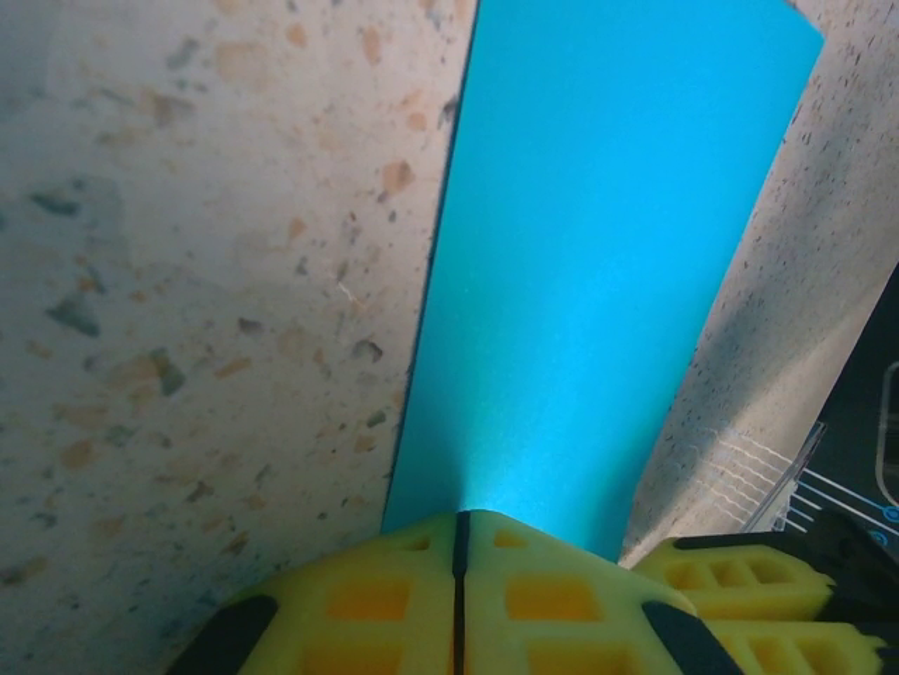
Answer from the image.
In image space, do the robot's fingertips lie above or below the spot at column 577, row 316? below
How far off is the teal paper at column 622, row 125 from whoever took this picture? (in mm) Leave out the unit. 79
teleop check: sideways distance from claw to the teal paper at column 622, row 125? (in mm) right: 24
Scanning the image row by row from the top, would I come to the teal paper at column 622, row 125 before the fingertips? yes
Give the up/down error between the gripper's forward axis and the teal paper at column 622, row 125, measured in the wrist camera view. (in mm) up: 64
